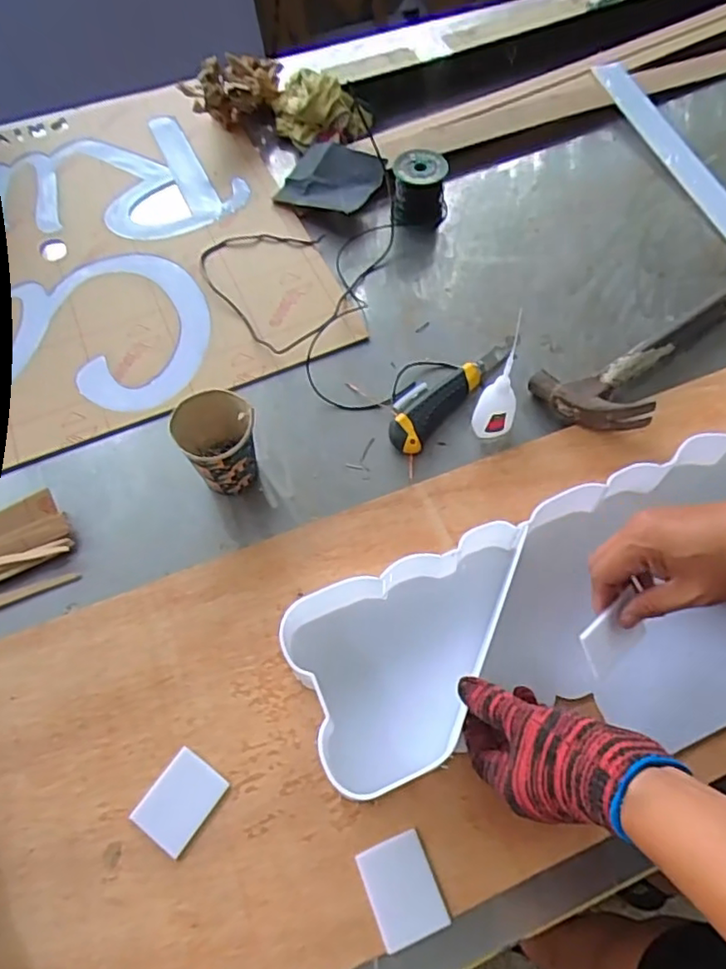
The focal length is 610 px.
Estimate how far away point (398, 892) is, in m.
0.446
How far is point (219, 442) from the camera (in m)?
0.571
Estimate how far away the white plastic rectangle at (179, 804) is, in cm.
47.9
